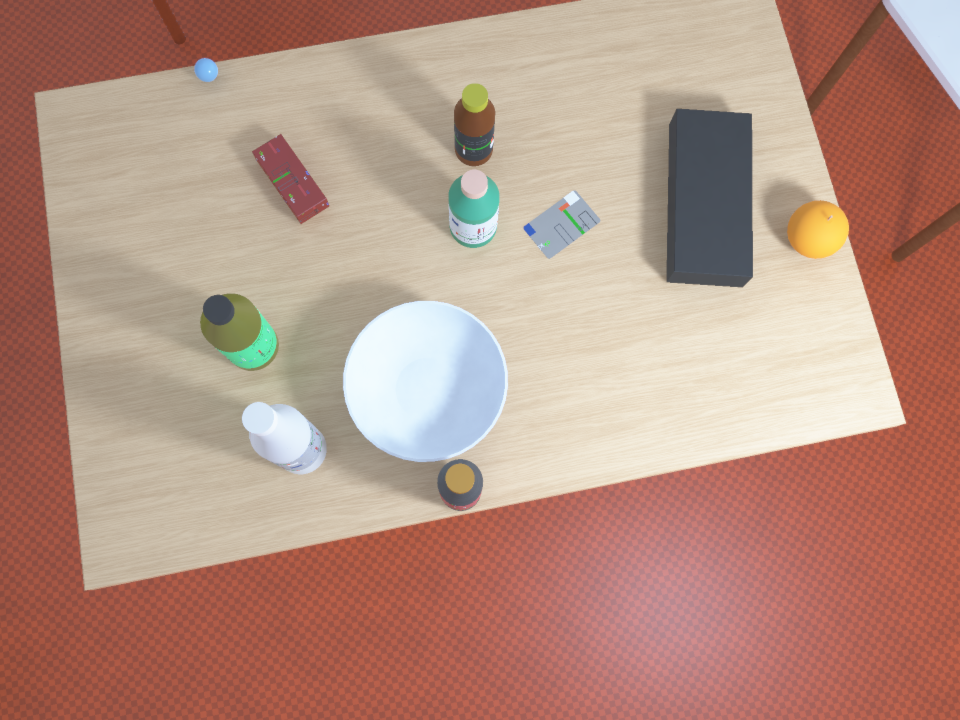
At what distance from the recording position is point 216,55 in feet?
6.723

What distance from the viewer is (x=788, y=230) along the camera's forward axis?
1109mm

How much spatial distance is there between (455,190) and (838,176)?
51.15 inches

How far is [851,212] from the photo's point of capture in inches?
78.29

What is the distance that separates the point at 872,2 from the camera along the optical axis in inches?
83.04

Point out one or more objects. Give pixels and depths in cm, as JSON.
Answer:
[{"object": "bowl", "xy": [425, 381], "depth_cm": 108.5}, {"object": "ball", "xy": [206, 70], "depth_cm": 114.9}]

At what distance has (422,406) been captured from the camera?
1.078 m

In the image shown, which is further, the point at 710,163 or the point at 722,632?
the point at 722,632

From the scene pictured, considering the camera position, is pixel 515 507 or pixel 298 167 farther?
pixel 515 507

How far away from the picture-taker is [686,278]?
1.103 meters

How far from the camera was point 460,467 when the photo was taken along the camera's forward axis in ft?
3.030

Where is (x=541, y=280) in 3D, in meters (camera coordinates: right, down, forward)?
(0.077, -0.100, 1.121)

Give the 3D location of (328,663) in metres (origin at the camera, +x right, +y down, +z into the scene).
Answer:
(-0.297, 0.595, 1.756)

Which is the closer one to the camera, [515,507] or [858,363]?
[858,363]

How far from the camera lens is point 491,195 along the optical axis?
103.1 centimetres

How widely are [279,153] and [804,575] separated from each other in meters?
1.332

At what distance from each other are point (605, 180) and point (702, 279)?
0.181 meters

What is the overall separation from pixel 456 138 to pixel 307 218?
0.696ft
